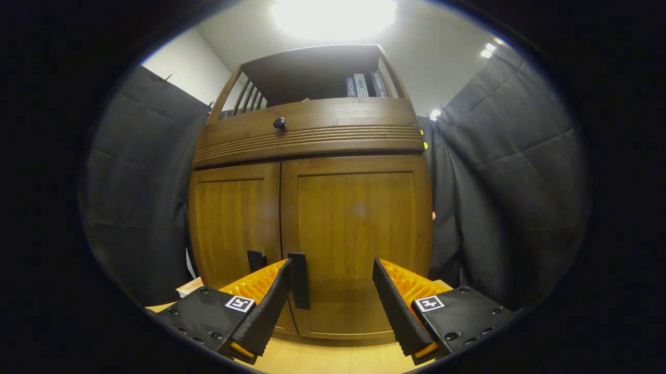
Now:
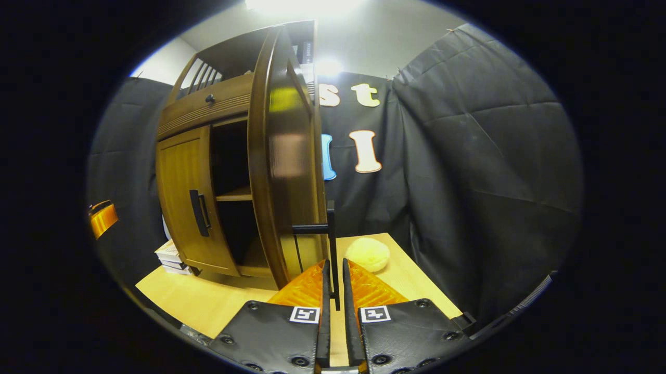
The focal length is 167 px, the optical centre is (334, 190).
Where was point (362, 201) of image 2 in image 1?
hidden
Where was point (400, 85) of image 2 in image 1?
[445, 125]
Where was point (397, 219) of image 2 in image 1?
[446, 265]
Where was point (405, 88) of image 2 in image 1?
[452, 127]
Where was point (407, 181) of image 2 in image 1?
[458, 227]
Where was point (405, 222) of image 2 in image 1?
[454, 267]
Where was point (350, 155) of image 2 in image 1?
hidden
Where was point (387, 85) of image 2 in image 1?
[431, 125]
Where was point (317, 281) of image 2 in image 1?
on the gripper
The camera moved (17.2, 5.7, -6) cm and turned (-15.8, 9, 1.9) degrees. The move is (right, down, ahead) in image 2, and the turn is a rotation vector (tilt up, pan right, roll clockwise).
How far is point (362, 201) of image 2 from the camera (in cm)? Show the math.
In image 1: hidden, so can't triangulate
Depth ~ 116.7 cm
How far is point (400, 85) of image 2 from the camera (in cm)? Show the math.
In image 1: (445, 125)
Lens distortion: too large to triangulate
Depth ~ 101.3 cm
